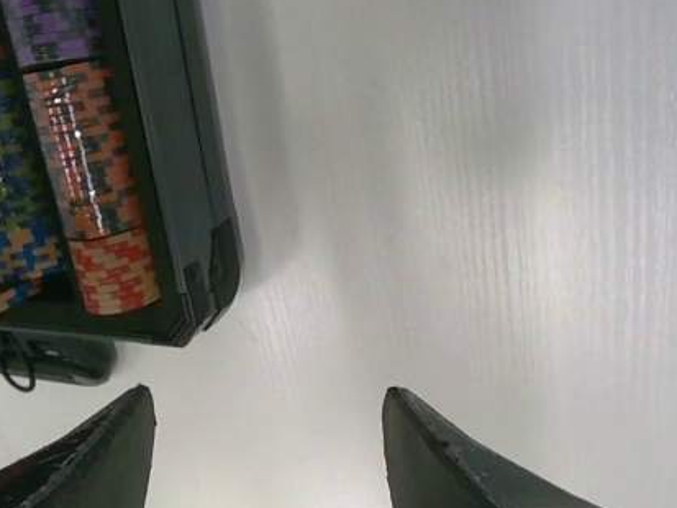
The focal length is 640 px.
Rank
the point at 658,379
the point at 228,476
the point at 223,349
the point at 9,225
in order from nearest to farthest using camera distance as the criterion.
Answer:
1. the point at 658,379
2. the point at 9,225
3. the point at 223,349
4. the point at 228,476

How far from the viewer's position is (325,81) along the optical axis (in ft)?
0.879

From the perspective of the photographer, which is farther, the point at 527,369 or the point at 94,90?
the point at 527,369

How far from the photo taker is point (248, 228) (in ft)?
1.004

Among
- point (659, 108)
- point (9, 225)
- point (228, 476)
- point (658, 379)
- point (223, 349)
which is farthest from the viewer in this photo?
point (228, 476)

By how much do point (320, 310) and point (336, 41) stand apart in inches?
4.68

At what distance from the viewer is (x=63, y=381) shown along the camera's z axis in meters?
0.374

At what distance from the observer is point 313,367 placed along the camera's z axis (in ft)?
1.041

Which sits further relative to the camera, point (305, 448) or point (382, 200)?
point (305, 448)

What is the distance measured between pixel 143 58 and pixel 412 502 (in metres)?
0.195

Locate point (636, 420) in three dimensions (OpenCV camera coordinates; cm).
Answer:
(12.0, 6.8, 26.4)

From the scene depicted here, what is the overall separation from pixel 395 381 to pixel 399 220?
78mm

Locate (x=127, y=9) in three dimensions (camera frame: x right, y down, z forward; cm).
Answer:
(-7.8, -9.0, 23.7)

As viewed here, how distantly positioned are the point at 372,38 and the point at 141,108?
0.303ft

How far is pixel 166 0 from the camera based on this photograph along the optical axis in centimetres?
25.5

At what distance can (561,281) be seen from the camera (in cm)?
25.8

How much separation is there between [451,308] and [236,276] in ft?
0.329

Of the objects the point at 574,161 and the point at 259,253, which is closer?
the point at 574,161

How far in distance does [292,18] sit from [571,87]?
0.360 ft

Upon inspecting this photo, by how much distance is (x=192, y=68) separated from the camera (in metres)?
0.271

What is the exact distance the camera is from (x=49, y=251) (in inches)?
11.24

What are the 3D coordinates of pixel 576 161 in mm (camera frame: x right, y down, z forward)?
(85, -33, 242)

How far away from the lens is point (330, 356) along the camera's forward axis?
0.312m
